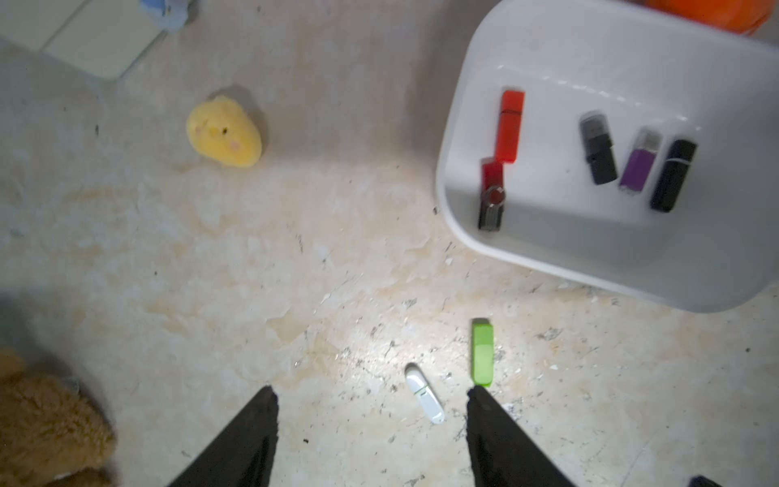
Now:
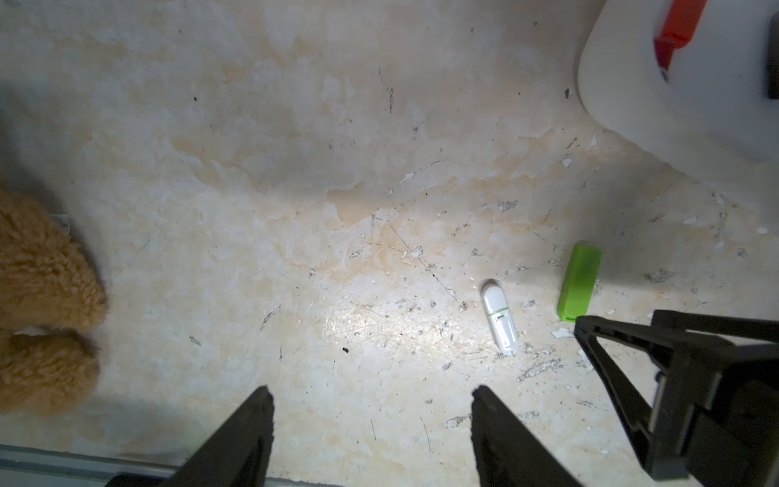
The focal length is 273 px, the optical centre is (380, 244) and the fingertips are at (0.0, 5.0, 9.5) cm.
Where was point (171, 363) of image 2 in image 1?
[171, 475]
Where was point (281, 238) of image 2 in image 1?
[238, 362]
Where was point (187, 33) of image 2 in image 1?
[142, 229]
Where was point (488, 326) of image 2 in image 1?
[417, 401]
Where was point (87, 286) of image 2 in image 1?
[96, 431]
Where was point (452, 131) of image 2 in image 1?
[352, 256]
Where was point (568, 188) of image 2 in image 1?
[455, 280]
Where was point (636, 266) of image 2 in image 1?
[529, 330]
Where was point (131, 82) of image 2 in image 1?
[108, 271]
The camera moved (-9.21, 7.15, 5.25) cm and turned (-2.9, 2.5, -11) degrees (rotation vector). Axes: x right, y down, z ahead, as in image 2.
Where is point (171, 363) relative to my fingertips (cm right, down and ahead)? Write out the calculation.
In image 1: (171, 475)
Lens distortion: small, but non-square pixels can throw off triangulation
Depth ≈ 23.5 cm
Right of the camera ≈ -18.0 cm
Down from the camera ≈ 9.6 cm
Offset = (right, down, depth) - fingertips = (-18.0, 9.6, 23.5) - (0.0, 5.0, 9.5) = (-18.0, 4.6, 14.0) cm
Between the fingers? no
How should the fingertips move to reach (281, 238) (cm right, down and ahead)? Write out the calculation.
In image 1: (238, 362)
Lens distortion: small, but non-square pixels can throw off triangulation
Depth ≈ 21.8 cm
Right of the camera = (x - centre x) * depth / focal length = (281 - 380) * 21.8 / 273 = -7.9 cm
Down from the camera = (y - centre y) * depth / focal length = (238 - 244) * 21.8 / 273 = -0.5 cm
Offset = (right, down, depth) - fingertips = (-7.9, -0.5, 21.8) - (0.0, 5.0, 9.5) = (-7.9, -5.5, 12.3) cm
Between the fingers? no
